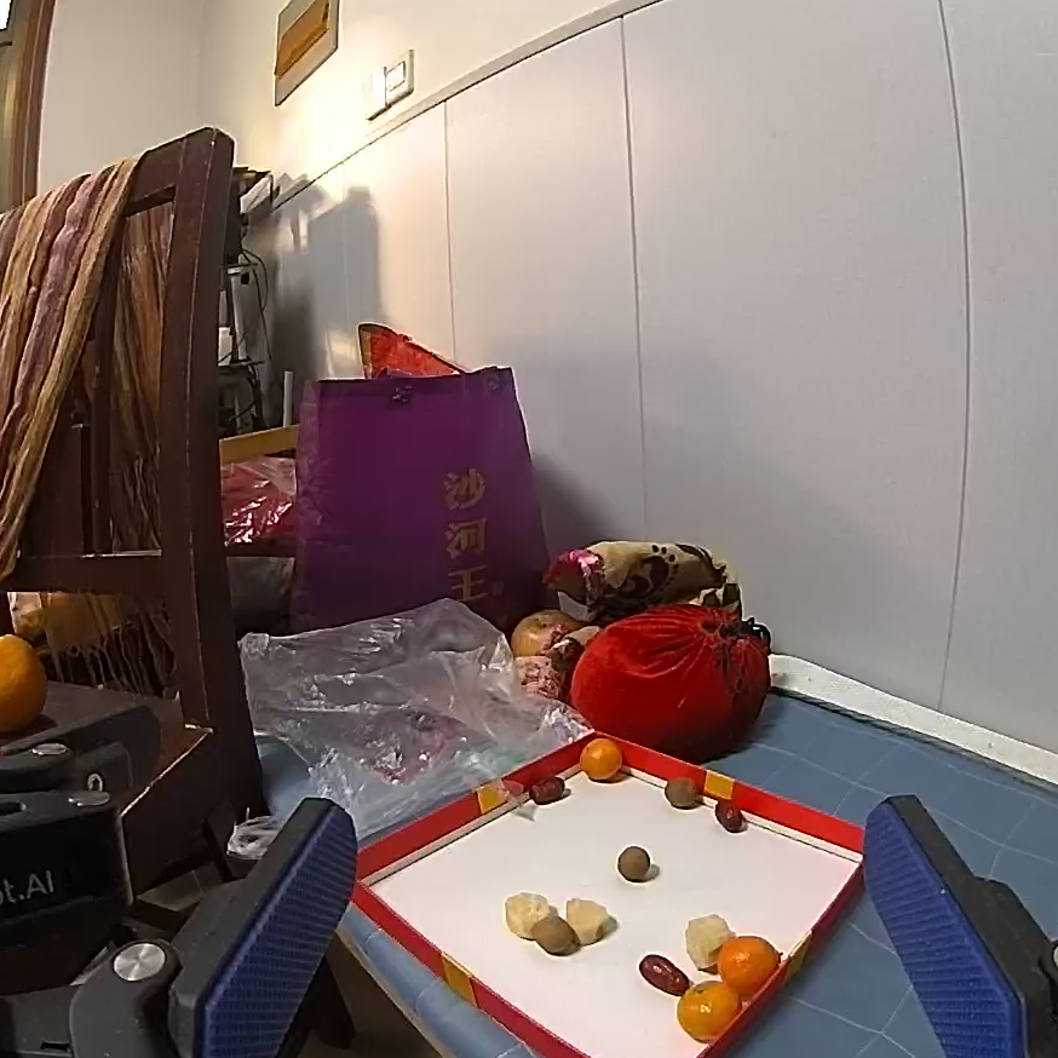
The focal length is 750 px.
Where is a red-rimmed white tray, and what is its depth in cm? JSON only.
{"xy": [433, 881], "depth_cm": 47.2}
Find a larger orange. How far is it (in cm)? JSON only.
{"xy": [3, 690], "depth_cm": 47.7}
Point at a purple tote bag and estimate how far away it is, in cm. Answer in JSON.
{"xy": [413, 472], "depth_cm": 67.6}
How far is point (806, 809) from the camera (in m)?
0.51
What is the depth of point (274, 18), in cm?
134.7
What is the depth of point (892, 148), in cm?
53.0
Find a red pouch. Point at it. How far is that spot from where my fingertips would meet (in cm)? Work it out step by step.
Where the fingertips would meet: at (611, 806), depth ~ 12.9 cm
Red pouch: at (676, 679), depth ~ 61.8 cm
Forward = object depth - fingertip depth = 61.8 - 12.9 = 48.9 cm
Right of the fingertips ~ 5.8 cm
Down from the fingertips ~ 2.9 cm
Straight-line distance = sqrt(forward**2 + right**2 + down**2) = sqrt(48.9**2 + 5.8**2 + 2.9**2) = 49.3 cm
